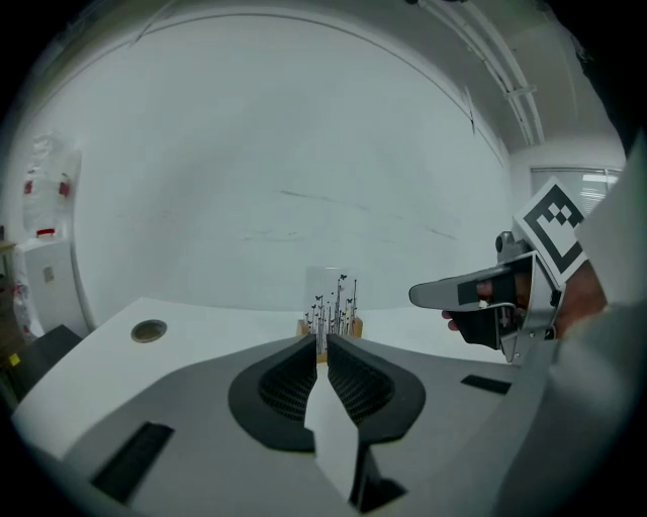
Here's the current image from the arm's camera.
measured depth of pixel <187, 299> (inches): 16.5
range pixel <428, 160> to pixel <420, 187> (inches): 6.9
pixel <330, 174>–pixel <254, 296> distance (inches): 19.5
